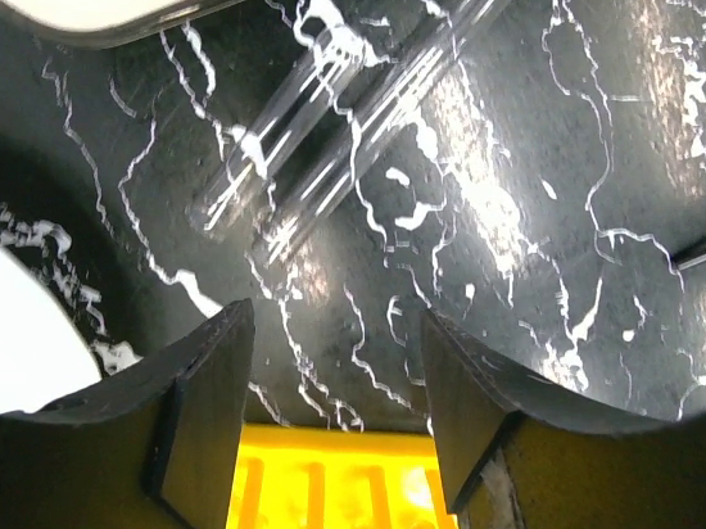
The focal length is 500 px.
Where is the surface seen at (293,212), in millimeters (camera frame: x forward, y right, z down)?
(223, -27, -23)

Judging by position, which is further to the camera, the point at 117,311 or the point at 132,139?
the point at 117,311

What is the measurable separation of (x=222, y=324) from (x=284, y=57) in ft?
0.40

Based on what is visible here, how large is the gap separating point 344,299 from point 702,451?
204 mm

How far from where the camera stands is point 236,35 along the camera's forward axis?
19.3cm

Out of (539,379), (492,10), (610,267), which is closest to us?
(539,379)

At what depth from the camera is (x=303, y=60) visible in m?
0.20

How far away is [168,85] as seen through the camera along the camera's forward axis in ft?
0.65

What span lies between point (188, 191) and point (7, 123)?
0.253ft

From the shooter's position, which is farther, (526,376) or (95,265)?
(95,265)

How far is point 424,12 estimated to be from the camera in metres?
0.19

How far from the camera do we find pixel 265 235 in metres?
0.23

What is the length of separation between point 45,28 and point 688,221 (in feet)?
0.93

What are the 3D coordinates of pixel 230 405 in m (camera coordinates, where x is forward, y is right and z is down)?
(0.117, -0.029, 0.033)

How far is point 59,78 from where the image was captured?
0.20 m

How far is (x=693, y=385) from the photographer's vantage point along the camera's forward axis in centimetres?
27.6

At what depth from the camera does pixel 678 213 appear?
234 millimetres
